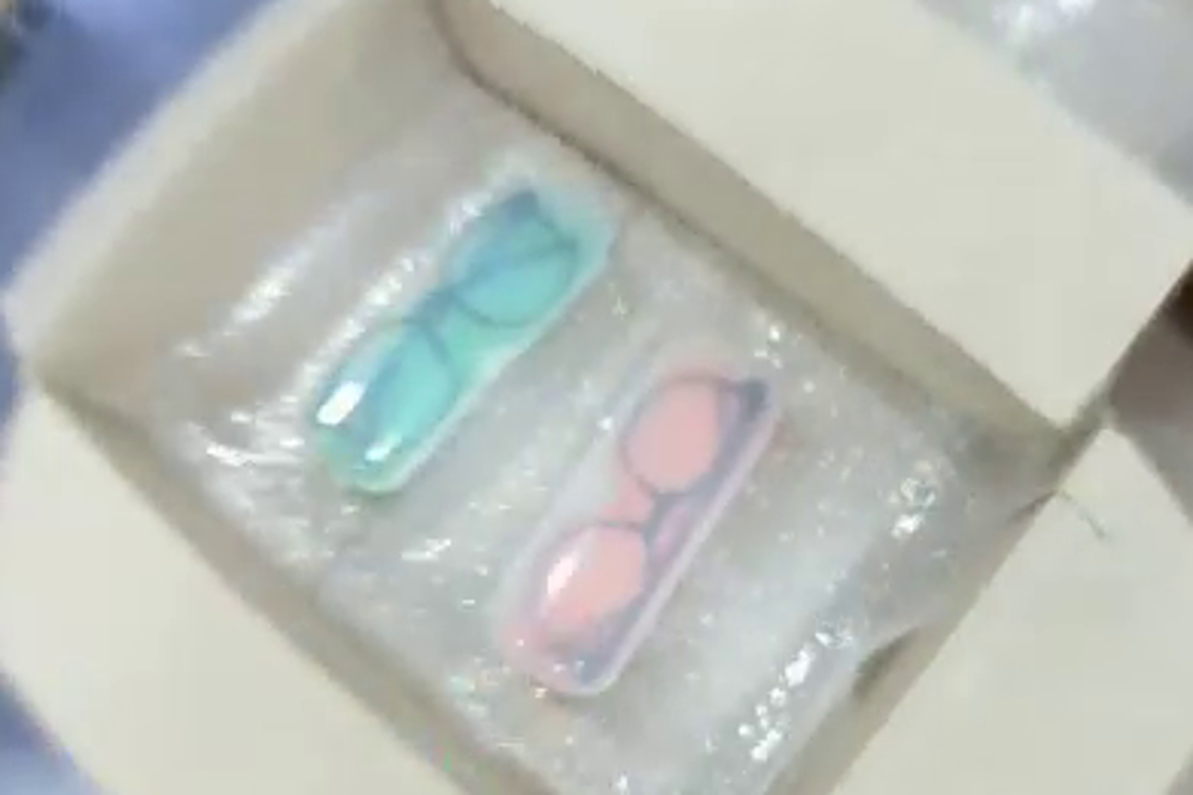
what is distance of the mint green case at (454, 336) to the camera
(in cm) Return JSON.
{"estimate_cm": 46.7}
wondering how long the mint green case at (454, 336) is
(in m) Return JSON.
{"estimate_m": 0.163}
